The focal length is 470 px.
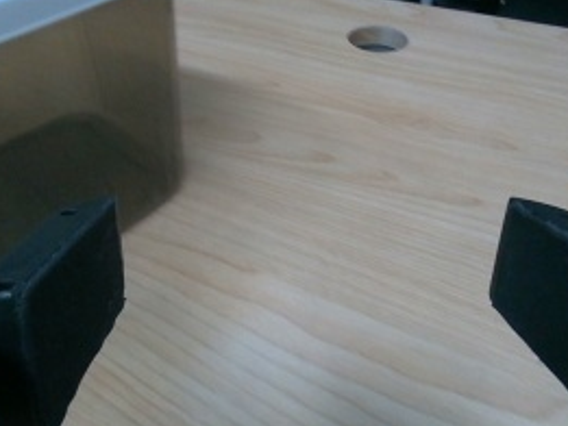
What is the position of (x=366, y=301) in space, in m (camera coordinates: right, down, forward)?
(0.037, 0.039, 0.215)

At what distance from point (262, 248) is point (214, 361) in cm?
6.3

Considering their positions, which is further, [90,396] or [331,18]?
[331,18]

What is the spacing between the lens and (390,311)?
21.1cm

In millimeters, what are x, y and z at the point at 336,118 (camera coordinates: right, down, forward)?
(34, -63, 315)

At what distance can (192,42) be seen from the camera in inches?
15.50

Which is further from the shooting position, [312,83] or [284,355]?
[312,83]

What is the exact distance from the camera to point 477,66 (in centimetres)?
36.3

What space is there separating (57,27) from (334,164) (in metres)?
0.165

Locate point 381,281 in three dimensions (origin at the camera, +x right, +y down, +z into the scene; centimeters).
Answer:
(4.5, 3.2, 22.2)

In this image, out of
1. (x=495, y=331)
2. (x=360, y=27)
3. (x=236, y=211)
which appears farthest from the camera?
(x=360, y=27)

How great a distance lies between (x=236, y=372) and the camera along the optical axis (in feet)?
0.625

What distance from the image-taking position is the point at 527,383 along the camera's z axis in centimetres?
18.9

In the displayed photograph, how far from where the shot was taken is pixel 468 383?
7.43 inches

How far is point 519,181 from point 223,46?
0.811 ft

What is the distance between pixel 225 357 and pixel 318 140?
15.5cm

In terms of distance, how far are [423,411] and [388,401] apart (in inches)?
0.51

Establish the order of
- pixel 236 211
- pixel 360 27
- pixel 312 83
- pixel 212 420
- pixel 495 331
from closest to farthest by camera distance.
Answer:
1. pixel 212 420
2. pixel 495 331
3. pixel 236 211
4. pixel 312 83
5. pixel 360 27

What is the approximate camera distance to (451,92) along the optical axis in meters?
0.337

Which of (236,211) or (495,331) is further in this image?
(236,211)

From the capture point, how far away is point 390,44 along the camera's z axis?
0.410m

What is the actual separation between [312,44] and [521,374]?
29.3cm

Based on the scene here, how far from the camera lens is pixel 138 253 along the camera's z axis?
233mm
